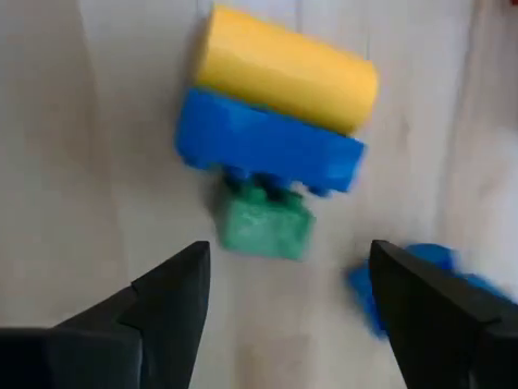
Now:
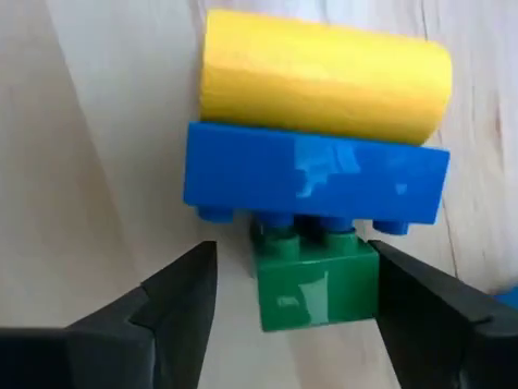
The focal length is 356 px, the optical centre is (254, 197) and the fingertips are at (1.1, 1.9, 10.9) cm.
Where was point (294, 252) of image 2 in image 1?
[259, 199]
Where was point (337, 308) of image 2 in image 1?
[280, 248]
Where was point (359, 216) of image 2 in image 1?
[298, 179]
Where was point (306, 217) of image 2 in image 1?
[260, 173]
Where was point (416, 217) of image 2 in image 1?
[337, 187]
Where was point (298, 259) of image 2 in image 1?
[260, 205]
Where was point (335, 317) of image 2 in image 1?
[278, 254]
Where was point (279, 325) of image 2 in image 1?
[235, 247]
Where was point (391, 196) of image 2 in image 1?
[322, 170]
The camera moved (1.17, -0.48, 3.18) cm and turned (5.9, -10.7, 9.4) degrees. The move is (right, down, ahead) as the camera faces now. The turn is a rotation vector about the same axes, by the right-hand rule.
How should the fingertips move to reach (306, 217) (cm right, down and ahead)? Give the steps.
In image 1: (260, 173)
Lens distortion: small
With the camera's turn undone = (260, 173) rotated by (-5.9, 10.7, -9.4) degrees = (326, 203)
Disparity in x = 326 - 306 = 20 px
Pixels from centre = 326 - 254 = 72 px
Depth = (focal length * move right - pixels from centre * move ahead) / disparity = (356 * 1.17 - 72 * 3.18) / 20 = (416.52 - 228.96) / 20 = 187.56 / 20 = 9.4 cm
Right of the camera = (x - centre x) * depth / focal length = (306 - 254) * 9.4 / 356 = 1.4 cm
Down from the camera = (y - centre y) * depth / focal length = (217 - 197) * 9.4 / 356 = 0.5 cm
Offset = (right, down, depth) - fingertips = (1.4, 0.5, 9.4) - (1.1, 1.9, 10.9) = (0.3, -1.4, -1.5) cm
Between the fingers? maybe
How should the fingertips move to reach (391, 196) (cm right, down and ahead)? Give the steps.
In image 1: (322, 170)
Lens distortion: small
With the camera's turn undone = (322, 170) rotated by (-5.9, 10.7, -9.4) degrees = (391, 189)
Disparity in y = 189 - 196 = -7 px, too small to triangulate
Estimated depth: about 8.9 cm
Right of the camera = (x - centre x) * depth / focal length = (391 - 254) * 8.9 / 356 = 3.4 cm
Down from the camera = (y - centre y) * depth / focal length = (196 - 197) * 8.9 / 356 = 0.0 cm
Offset = (right, down, depth) - fingertips = (3.4, 0.0, 8.9) - (1.1, 1.9, 10.9) = (2.3, -1.9, -2.0) cm
Between the fingers? no
